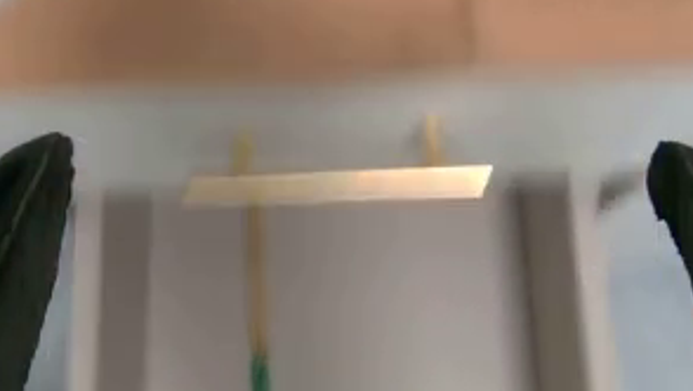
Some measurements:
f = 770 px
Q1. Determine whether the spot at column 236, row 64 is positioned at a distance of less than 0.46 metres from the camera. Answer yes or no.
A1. yes

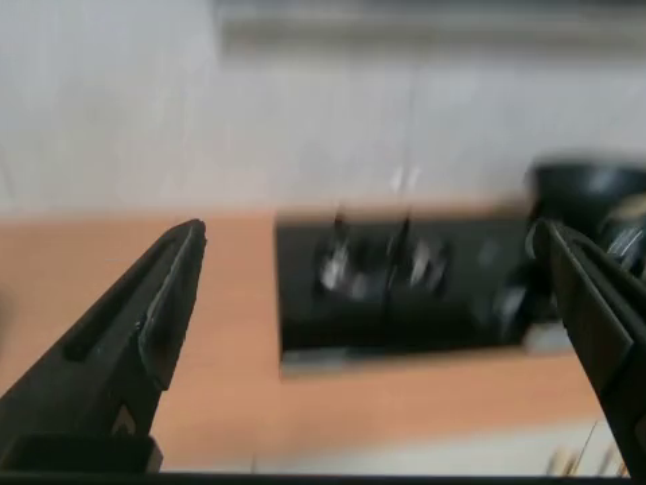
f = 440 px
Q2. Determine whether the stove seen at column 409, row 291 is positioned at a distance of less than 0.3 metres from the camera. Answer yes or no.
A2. no

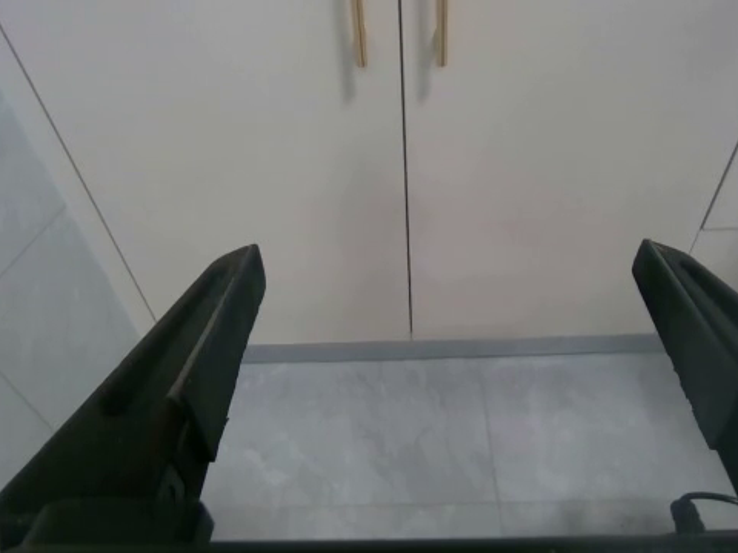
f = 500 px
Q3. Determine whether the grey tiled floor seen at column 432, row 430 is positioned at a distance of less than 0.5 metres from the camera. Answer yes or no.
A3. no

